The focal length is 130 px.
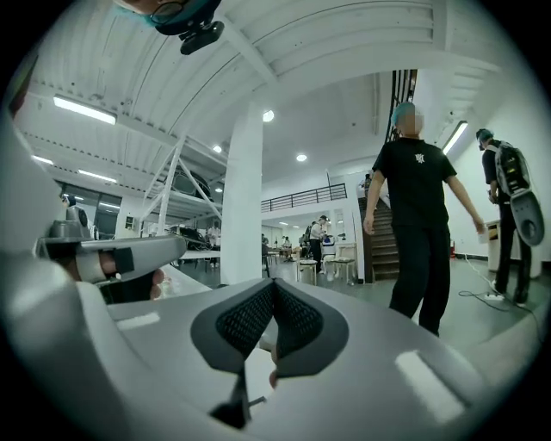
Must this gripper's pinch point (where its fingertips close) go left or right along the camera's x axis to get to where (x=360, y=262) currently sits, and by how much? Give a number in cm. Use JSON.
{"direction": "right", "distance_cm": 150.6}

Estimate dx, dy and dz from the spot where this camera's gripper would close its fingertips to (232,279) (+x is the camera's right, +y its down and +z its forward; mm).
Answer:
(-301, 408, 757)

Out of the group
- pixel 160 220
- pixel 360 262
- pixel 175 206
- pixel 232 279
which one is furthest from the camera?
pixel 360 262

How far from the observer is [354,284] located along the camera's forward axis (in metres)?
1.842

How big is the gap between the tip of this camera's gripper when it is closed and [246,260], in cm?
91.6

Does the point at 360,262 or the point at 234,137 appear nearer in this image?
the point at 234,137

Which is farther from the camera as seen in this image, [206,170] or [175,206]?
[206,170]

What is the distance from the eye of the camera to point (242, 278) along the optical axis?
0.898m

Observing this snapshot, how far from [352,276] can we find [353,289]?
0.618 meters

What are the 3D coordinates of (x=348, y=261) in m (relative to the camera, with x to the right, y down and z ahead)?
(1.279, 0.796, 2.038)

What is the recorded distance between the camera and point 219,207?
3.649 ft

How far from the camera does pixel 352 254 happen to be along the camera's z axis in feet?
7.355

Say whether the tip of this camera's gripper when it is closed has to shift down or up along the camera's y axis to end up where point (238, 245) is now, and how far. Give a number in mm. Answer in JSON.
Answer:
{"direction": "down", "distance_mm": 169}

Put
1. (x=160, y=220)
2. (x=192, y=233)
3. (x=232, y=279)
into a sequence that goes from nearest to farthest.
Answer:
(x=160, y=220) < (x=232, y=279) < (x=192, y=233)

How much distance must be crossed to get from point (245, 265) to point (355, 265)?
2.255 meters

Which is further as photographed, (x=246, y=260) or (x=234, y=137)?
(x=234, y=137)

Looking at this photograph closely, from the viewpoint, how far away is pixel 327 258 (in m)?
2.756

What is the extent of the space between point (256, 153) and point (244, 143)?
0.152 metres

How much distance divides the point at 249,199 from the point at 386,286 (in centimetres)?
231.4

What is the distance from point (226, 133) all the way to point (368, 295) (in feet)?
10.924

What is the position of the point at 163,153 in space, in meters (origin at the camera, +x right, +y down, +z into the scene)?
(-2.416, -1.344, 2.120)

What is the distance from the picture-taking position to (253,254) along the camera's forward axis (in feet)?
3.293

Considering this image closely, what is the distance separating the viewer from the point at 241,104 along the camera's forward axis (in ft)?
4.549

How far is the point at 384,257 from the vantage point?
2043mm

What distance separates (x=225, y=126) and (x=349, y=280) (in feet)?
11.099

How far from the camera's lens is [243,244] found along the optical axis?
959 mm

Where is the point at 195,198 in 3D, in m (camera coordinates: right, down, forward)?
(-0.625, -0.137, 0.913)
